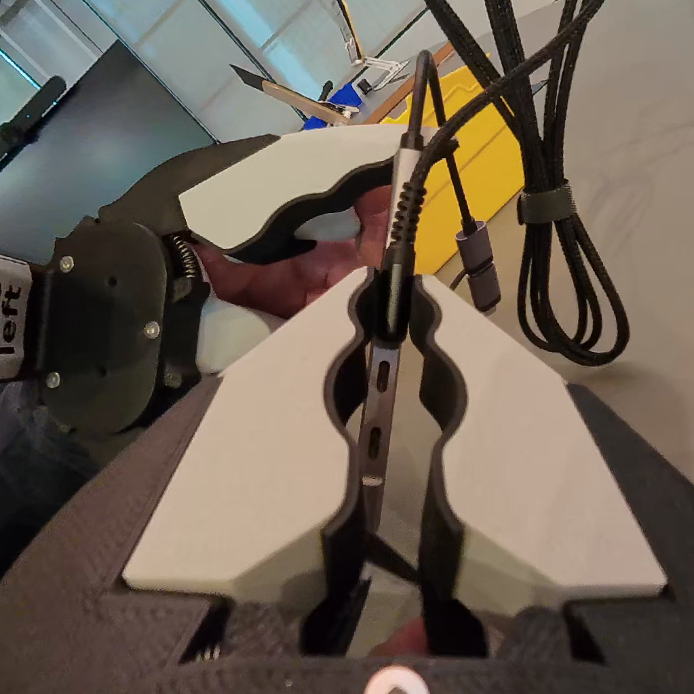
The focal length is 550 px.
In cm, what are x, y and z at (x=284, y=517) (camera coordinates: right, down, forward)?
(-0.8, 2.2, 7.3)

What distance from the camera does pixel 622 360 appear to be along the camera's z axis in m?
0.229

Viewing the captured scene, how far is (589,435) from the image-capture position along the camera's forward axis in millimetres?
82

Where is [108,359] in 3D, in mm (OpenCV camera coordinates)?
(-78, 3, 191)

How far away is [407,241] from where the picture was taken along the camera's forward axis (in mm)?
137

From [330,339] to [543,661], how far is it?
6.4 centimetres

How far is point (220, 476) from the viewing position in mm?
79

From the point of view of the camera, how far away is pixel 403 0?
465.7 centimetres

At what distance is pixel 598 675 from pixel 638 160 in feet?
1.214

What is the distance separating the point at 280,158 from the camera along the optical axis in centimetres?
17.5

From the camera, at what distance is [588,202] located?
35.0 centimetres

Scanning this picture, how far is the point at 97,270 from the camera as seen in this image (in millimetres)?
193

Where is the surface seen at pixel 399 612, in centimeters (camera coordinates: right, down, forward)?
(2.3, 10.7, 22.5)

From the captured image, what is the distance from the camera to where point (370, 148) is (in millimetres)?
165
